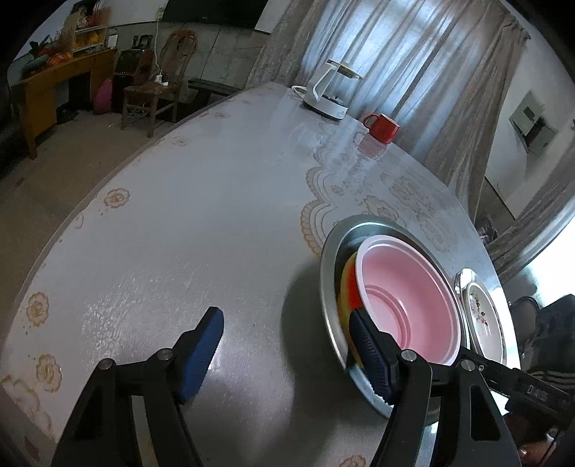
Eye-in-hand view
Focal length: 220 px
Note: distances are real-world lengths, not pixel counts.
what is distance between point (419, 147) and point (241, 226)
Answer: 1.95m
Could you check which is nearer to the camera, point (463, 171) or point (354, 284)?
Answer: point (354, 284)
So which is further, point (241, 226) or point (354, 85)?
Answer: point (354, 85)
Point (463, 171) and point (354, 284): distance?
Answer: 2.13m
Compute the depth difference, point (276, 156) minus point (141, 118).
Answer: -1.20m
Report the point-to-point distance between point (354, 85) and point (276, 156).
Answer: 1.66m
